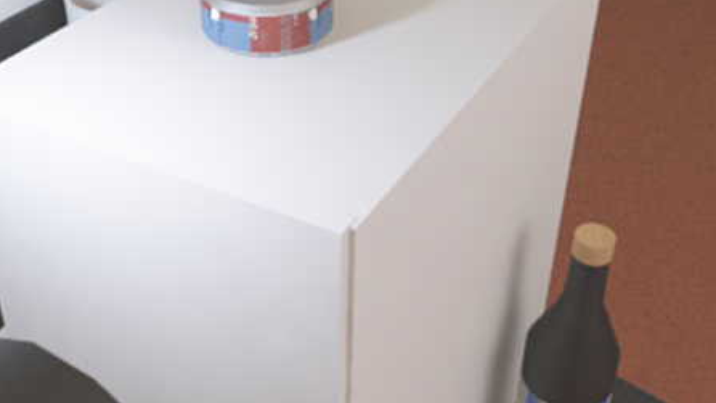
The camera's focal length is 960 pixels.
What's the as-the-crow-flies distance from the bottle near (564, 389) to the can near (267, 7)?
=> About 16.0 in.
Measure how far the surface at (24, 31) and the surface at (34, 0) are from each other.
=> About 1.1 in.
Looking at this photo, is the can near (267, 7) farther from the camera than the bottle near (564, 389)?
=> No.
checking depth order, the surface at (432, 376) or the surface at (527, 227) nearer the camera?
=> The surface at (432, 376).
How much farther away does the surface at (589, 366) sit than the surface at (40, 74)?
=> About 8.0 in.
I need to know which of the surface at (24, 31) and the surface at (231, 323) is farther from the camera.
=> The surface at (24, 31).
